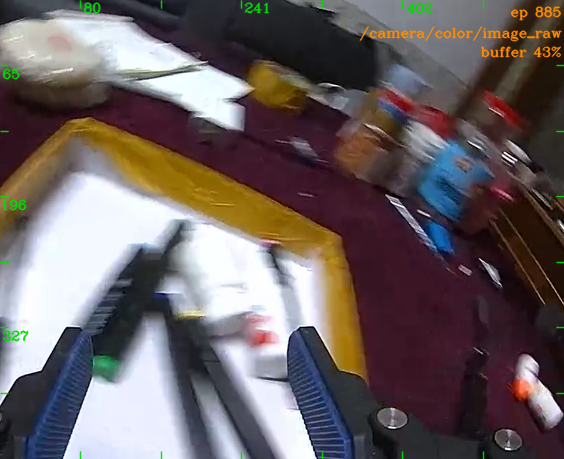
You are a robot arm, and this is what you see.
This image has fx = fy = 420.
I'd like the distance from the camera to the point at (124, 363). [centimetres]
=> 20
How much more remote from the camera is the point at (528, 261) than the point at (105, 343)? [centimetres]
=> 100
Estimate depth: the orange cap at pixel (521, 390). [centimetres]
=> 42
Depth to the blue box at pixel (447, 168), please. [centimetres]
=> 63
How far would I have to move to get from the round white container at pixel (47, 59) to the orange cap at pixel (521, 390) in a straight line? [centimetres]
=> 61
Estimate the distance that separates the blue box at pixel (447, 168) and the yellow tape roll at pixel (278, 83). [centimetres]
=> 30
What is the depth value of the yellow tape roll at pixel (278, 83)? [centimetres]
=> 65
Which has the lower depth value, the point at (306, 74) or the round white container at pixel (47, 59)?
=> round white container at pixel (47, 59)
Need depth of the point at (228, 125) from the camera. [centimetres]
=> 45
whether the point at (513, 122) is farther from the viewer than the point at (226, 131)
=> Yep
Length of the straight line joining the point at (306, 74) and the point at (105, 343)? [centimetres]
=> 156
